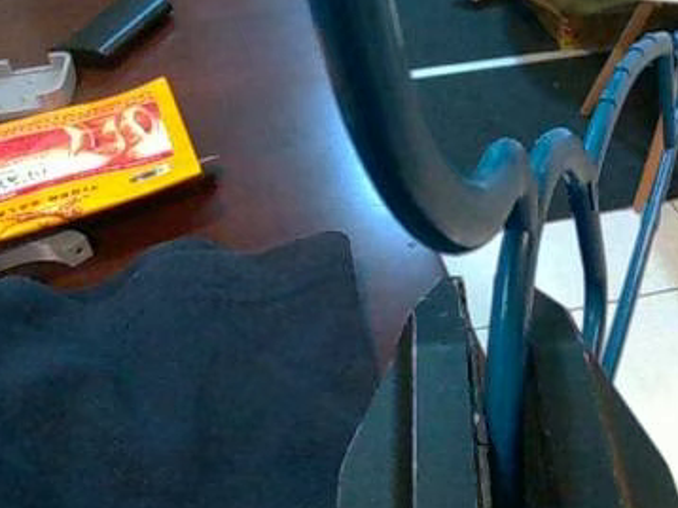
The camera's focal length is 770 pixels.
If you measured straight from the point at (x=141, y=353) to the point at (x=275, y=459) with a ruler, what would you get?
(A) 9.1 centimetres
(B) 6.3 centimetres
B
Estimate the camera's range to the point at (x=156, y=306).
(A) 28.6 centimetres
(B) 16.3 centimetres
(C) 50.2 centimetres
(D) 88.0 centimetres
A
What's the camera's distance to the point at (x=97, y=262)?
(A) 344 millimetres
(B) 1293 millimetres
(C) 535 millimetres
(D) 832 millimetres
A
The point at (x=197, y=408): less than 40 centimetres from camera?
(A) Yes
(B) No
A
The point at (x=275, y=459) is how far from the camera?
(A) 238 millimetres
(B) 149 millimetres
A
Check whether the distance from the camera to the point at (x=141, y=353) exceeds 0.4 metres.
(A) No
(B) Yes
A
